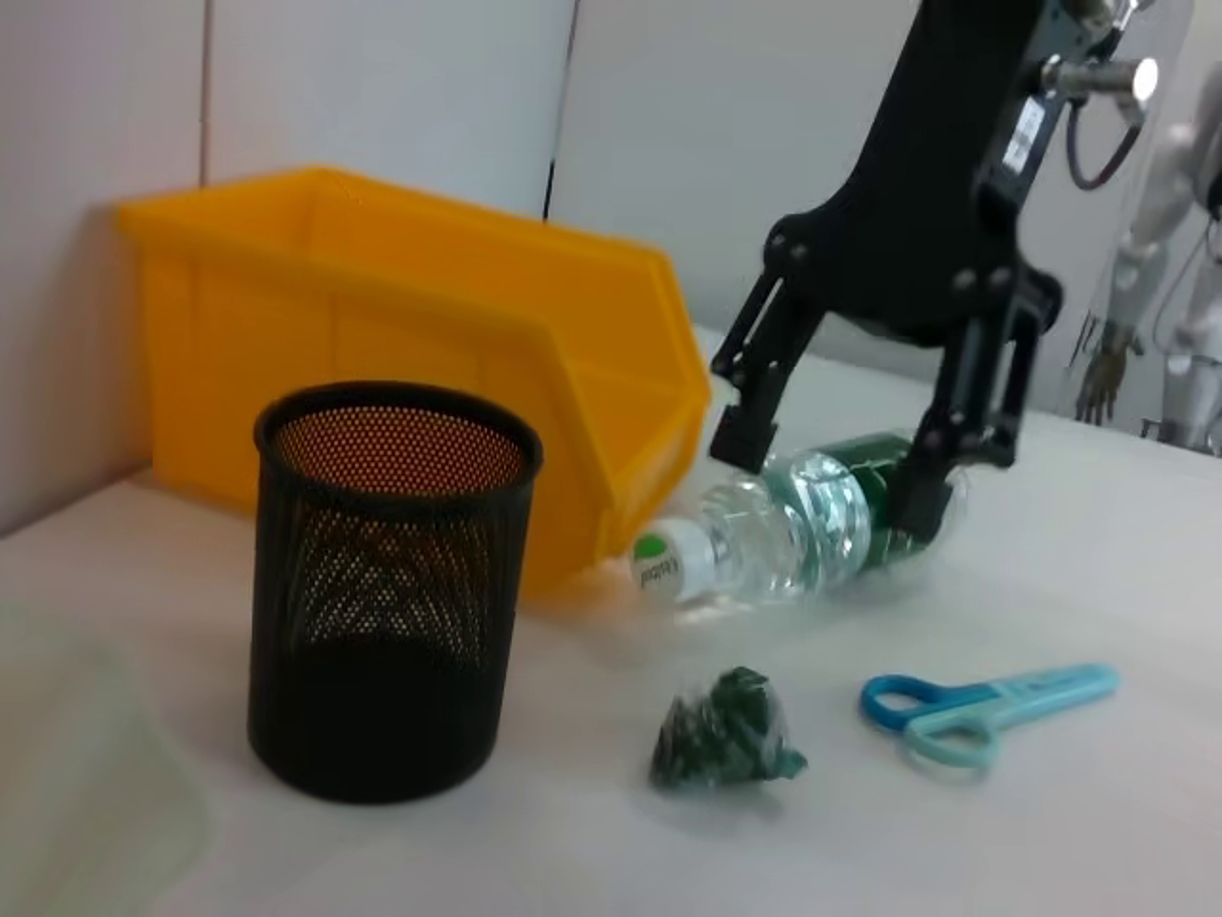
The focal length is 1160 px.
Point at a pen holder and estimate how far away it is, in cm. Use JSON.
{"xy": [392, 581], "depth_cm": 31.5}
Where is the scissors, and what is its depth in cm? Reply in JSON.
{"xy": [984, 702], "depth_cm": 43.2}
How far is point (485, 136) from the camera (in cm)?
76.1
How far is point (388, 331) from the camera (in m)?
0.426
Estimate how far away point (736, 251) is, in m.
0.865
